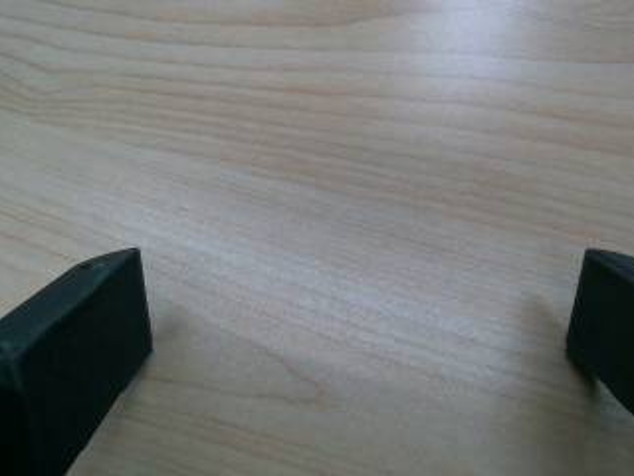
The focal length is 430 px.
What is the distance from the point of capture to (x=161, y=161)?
0.394 feet

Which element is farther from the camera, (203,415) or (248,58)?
(248,58)

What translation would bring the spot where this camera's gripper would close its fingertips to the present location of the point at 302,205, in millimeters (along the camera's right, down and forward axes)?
(-14, -17, 2)

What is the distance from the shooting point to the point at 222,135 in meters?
0.124

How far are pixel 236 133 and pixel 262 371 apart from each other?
0.221ft

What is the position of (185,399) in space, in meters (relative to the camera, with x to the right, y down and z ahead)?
(-0.028, 0.035, 0.092)

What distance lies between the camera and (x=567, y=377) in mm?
94

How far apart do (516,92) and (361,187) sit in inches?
2.38

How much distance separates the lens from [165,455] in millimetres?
88

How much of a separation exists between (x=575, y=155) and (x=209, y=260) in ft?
0.346

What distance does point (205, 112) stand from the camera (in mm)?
128

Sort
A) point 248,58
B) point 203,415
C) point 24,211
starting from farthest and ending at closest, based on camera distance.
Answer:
point 248,58
point 24,211
point 203,415

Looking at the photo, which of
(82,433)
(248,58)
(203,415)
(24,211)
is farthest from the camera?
(248,58)

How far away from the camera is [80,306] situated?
0.217 feet

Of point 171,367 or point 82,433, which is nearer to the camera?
point 82,433

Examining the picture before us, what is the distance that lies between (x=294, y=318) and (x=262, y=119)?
0.060m

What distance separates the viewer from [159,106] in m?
0.129

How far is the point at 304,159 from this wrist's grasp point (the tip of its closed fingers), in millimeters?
34

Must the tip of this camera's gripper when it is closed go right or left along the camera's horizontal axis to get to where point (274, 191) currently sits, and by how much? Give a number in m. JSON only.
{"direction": "left", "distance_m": 0.021}

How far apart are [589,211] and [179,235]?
108 millimetres

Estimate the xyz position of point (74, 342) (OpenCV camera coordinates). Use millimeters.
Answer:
(-37, 16, 65)

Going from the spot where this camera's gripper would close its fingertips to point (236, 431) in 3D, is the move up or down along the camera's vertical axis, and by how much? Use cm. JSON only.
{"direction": "down", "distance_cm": 3.2}

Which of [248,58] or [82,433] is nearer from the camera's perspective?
[82,433]

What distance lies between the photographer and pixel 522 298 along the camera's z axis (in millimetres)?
102

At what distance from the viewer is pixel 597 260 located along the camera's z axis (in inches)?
3.08

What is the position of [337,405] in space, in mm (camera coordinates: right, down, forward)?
(4, 36, 92)

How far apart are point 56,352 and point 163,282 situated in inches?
1.72
